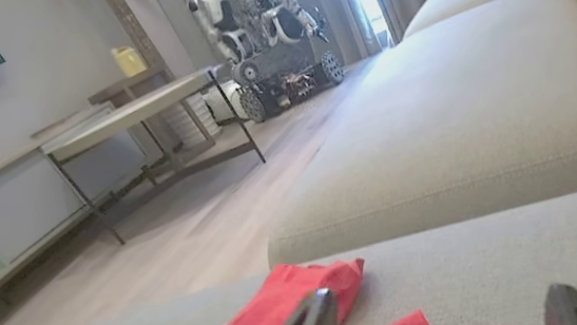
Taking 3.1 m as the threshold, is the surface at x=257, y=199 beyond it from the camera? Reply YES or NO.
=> NO
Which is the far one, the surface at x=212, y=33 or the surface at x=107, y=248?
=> The surface at x=212, y=33
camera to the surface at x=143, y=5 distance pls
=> 4.15 m
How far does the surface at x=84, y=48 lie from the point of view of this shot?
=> 3.69 m
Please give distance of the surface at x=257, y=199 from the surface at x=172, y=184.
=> 0.93 m
